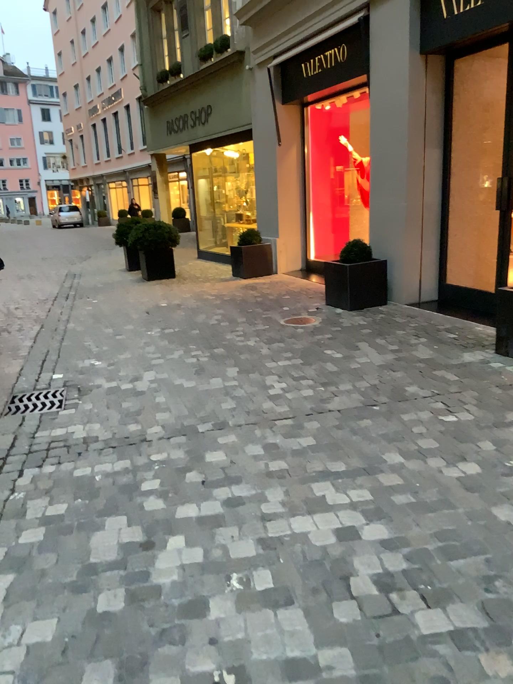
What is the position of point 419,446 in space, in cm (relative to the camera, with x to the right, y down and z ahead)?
(83, 57, 287)

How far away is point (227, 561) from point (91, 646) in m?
0.54

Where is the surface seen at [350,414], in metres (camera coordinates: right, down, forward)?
(0.56, 0.47, 3.34)

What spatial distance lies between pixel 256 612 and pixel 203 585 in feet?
0.76

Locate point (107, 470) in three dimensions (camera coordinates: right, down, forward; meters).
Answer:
(-0.74, 0.68, 2.83)

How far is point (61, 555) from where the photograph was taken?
2145 millimetres

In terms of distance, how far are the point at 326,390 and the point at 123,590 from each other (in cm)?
211

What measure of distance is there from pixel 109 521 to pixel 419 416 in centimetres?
180

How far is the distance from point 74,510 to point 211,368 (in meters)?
2.00

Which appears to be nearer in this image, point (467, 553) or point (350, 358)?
point (467, 553)

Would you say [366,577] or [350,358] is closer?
[366,577]

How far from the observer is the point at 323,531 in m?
2.19

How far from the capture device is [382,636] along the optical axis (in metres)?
1.66

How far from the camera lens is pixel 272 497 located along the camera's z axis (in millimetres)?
2475

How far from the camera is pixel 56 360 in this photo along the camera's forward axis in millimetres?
4883

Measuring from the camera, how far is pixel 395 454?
2.80 m

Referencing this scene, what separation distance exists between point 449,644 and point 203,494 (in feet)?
4.00

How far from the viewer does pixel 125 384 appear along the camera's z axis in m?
4.12

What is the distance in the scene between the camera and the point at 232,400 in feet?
12.0

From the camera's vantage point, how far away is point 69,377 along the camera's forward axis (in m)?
4.42
